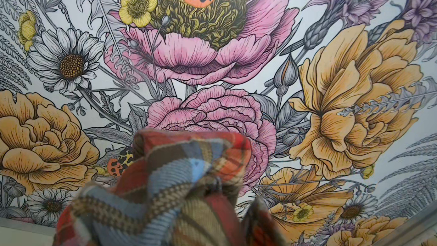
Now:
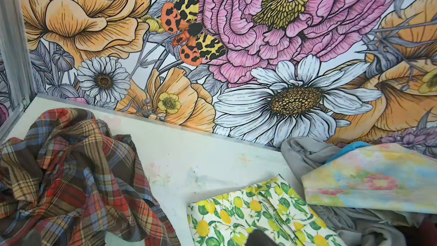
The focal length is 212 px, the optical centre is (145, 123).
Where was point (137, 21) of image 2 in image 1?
[87, 167]
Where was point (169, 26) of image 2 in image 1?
[113, 172]
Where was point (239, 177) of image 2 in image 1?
out of view
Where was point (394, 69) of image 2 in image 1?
[275, 207]
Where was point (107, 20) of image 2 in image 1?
[61, 165]
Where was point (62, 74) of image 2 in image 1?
[11, 199]
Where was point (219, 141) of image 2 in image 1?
out of view
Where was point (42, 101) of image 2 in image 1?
out of view
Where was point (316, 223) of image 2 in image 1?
out of view
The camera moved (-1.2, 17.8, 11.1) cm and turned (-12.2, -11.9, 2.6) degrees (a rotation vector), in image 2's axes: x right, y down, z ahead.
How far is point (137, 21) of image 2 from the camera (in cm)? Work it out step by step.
In image 1: (87, 167)
Lens distortion: small, but non-square pixels can throw off triangulation
Depth ≈ 41.6 cm
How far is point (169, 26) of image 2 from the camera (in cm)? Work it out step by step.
In image 1: (113, 172)
Lens distortion: small, but non-square pixels can throw off triangulation
Depth ≈ 41.6 cm
